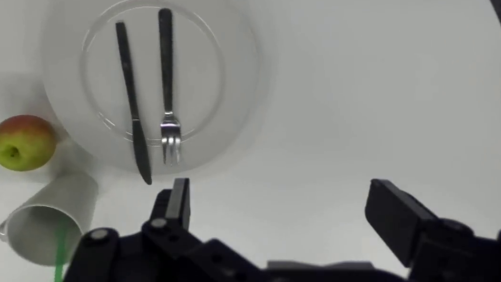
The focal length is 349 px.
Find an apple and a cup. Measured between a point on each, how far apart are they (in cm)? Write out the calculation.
Apple: pixel (23, 142), depth ≈ 39.1 cm
Cup: pixel (51, 216), depth ≈ 46.4 cm
Offset across the image ≈ 9.6 cm
Depth offset = 46.4 − 39.1 = 7.3 cm
Distance = √(offset across the image² + depth offset²) = √(9.6² + 7.3²) = 12.1 cm
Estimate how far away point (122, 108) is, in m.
0.438
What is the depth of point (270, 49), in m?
0.422
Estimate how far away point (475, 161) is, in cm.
51.1
